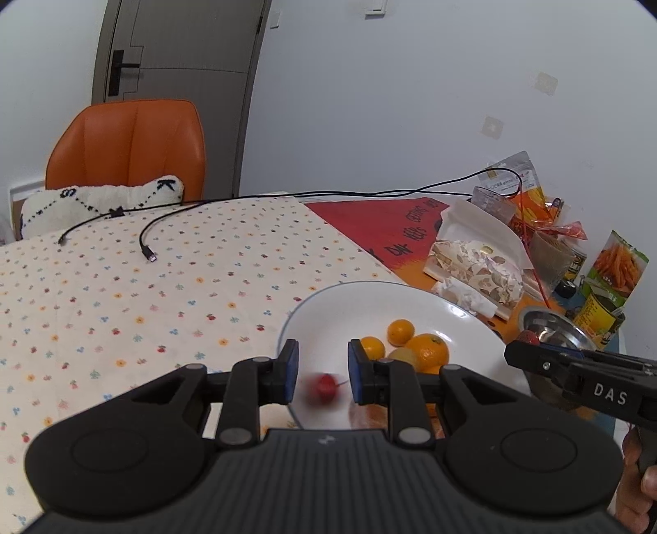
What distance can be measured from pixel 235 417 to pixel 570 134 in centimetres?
82.0

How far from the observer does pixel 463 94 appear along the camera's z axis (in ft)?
2.226

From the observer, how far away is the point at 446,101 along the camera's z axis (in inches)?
28.59

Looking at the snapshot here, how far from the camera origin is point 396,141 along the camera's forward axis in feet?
2.934

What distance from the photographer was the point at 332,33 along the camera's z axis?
0.957 m

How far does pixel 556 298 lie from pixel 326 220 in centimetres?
45.7

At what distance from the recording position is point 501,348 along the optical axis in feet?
0.797

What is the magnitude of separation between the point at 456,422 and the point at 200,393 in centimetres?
7.5

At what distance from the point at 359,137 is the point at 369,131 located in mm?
52

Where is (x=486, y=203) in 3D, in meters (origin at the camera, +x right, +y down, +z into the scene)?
(0.243, -0.106, 0.409)

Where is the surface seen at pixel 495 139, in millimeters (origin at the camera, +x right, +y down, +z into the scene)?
(440, -352, 650)

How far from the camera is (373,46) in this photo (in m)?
0.841

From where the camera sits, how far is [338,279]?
0.356 meters

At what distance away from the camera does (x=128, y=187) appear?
24.63 inches

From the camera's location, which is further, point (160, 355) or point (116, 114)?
point (116, 114)

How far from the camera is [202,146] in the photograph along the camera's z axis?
2.164ft

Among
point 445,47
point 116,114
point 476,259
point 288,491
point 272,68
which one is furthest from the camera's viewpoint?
point 272,68

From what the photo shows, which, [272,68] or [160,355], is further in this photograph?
[272,68]

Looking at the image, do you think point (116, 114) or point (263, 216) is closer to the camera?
point (263, 216)

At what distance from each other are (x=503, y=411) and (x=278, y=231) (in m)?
0.398

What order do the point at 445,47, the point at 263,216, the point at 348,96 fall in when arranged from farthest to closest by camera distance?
the point at 348,96 > the point at 445,47 > the point at 263,216

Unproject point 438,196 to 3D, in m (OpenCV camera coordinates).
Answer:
(0.325, -0.225, 0.824)

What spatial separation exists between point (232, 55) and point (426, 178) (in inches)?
50.51
